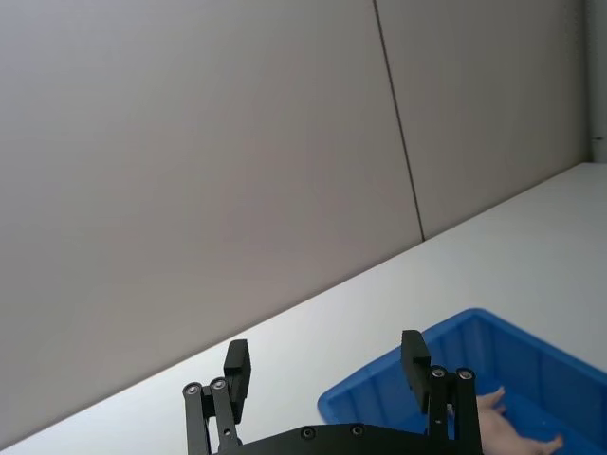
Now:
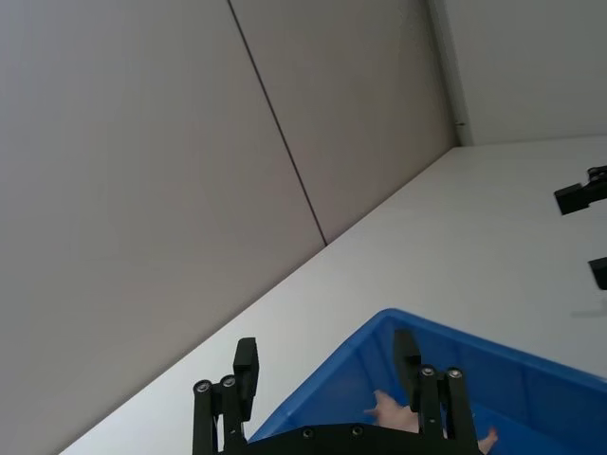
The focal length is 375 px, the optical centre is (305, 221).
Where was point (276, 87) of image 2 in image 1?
[403, 84]
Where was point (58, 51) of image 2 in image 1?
[228, 43]
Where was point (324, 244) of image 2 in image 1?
[422, 239]
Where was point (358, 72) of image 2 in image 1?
[488, 74]
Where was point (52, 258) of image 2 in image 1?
[198, 210]
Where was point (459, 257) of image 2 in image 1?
[563, 277]
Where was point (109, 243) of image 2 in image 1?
[240, 205]
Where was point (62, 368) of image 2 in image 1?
[192, 298]
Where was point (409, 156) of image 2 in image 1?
[528, 166]
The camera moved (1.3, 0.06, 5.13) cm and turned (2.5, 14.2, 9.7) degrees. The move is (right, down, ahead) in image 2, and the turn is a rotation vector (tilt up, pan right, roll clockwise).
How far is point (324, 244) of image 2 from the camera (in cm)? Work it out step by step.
In image 1: (422, 239)
Lens distortion: small
With the camera's turn undone = (422, 239) rotated by (-2.5, -14.2, -9.7) degrees = (329, 243)
Shift in x = 329 - 324 = 5 px, too small to triangulate
Depth ≈ 64.0 cm
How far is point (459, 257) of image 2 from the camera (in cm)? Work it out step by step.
In image 1: (563, 277)
Lens distortion: small
With the camera's turn undone = (563, 277) rotated by (-2.5, -14.2, -9.7) degrees = (451, 254)
Shift in x = 451 - 459 = -8 px, too small to triangulate
Depth ≈ 47.2 cm
